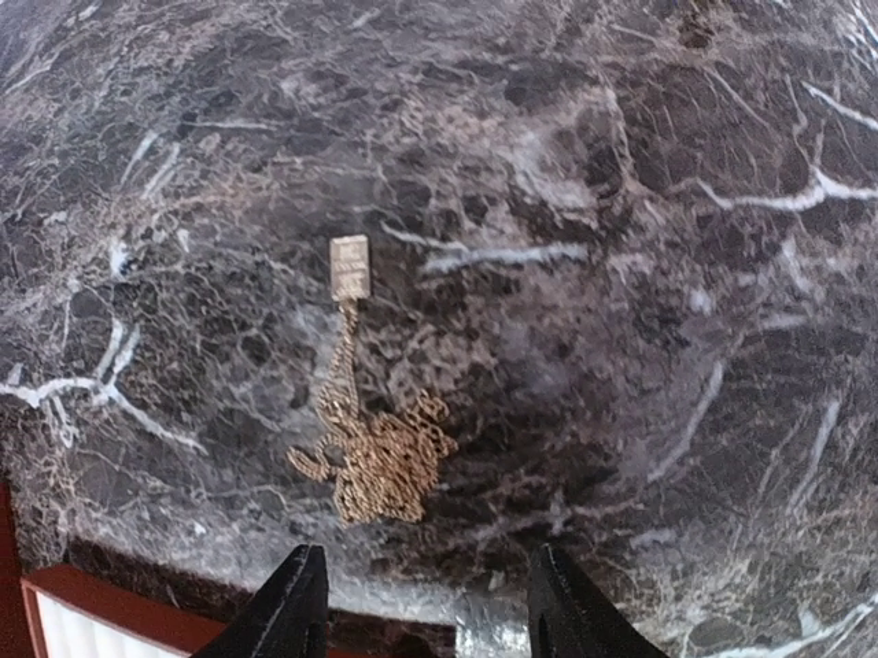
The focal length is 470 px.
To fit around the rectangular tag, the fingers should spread 0.011 m.
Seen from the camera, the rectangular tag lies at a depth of 0.135 m.
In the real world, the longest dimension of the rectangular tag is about 0.019 m.
